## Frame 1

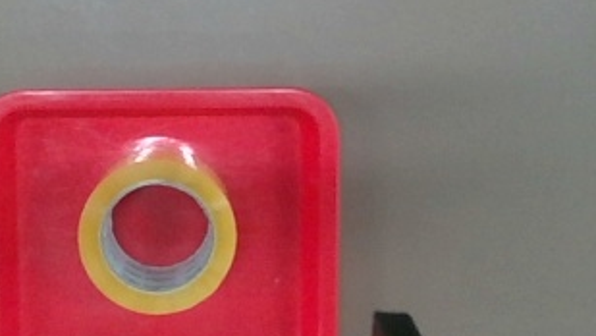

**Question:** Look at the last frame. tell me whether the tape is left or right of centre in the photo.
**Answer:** left

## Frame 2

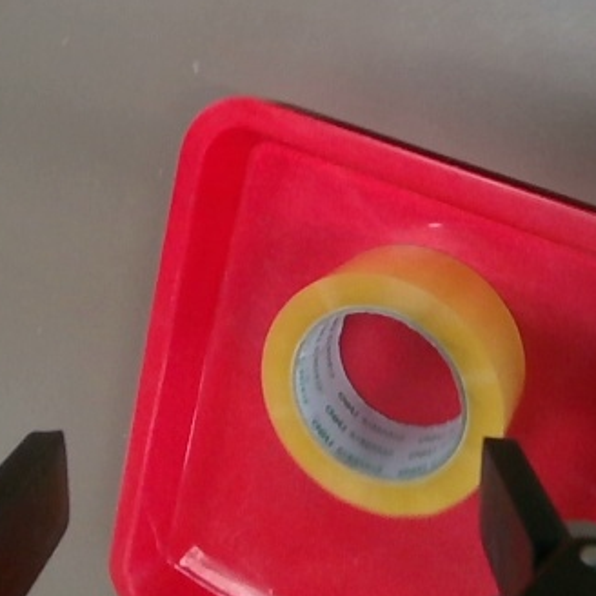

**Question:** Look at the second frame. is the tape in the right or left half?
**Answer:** right

